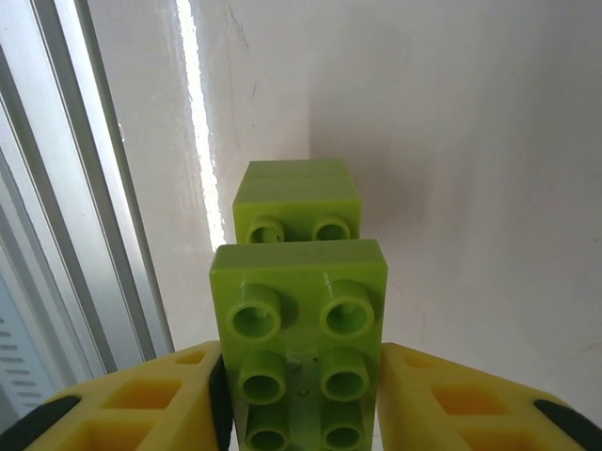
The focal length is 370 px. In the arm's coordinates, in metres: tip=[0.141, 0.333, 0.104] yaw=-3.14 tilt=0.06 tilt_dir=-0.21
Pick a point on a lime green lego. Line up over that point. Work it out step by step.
Lime green lego: at (298, 348)
Spot straight below the gripper: (304, 357)
Gap right in the picture ≈ 0.000 m
Gap up in the picture ≈ 0.013 m
Picture right, in the arm's axes = (cos(yaw), sin(yaw)) = (cos(-3.14), sin(-3.14)) = (-1.000, -0.002)
Picture up, in the arm's axes = (-sin(yaw), cos(yaw)) = (0.002, -1.000)
Move = gap right · picture right + gap up · picture up = 0.000 · (-1.000, -0.002) + 0.013 · (0.002, -1.000) = (0.000, -0.013) m
New position = tip + move = (0.141, 0.333) + (0.000, -0.013) = (0.141, 0.320) m
Distance to move = √(0.000² + (-0.013)²) = 0.013 m
Lined up to begin with (within 0.02 m)? 0.013 < 0.02, so yes
